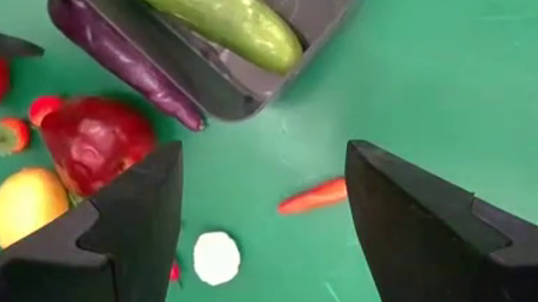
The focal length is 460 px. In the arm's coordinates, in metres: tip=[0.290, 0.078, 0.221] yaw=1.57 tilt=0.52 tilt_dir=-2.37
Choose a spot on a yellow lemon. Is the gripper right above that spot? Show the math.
Yellow lemon: at (30, 197)
Spot straight below the gripper: (371, 117)
Gap right in the image ≈ -0.252 m
Gap up in the image ≈ -0.066 m
Image right, in the arm's axes = (cos(yaw), sin(yaw)) = (cos(1.57), sin(1.57)) = (0.001, 1.000)
Image up, in the arm's axes = (-sin(yaw), cos(yaw)) = (-1.000, 0.001)
Move = gap right × image right + gap up × image up = -0.252 × (0.001, 1.000) + (-0.066) × (-1.000, 0.001) = (0.066, -0.252) m
New position = tip + move = (0.290, 0.078) + (0.066, -0.252) = (0.356, -0.174) m
Length of the move = √(0.066² + (-0.252)²) = 0.260 m
Lined up (within 0.02 m)? 0.260 ≥ 0.02, so no
